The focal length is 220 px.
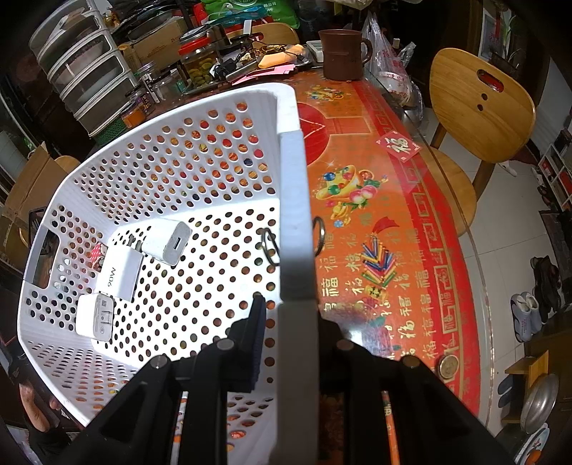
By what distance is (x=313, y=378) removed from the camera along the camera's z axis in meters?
0.048

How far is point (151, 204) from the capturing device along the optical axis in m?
0.225

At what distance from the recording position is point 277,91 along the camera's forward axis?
0.113 meters

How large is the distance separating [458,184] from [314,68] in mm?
644

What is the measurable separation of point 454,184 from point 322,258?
0.764 meters

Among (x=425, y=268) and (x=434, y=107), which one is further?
(x=434, y=107)

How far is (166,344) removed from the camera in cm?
17.5

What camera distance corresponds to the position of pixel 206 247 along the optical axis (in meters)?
0.212

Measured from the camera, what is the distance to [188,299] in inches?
7.52

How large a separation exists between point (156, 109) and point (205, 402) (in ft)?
2.330

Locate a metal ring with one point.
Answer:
[270, 247]

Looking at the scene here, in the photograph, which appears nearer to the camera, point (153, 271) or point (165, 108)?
point (153, 271)

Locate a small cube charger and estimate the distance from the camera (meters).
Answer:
(168, 243), 0.194 meters

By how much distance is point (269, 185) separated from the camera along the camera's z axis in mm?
204

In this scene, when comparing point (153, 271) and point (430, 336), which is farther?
point (153, 271)

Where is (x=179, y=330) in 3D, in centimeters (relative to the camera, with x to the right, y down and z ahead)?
(-9.6, 7.9, 17.9)

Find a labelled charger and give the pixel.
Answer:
(95, 317)

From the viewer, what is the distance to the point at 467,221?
0.545m

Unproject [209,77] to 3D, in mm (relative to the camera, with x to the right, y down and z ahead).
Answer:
(-186, -433, 419)

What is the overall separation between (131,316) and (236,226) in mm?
158
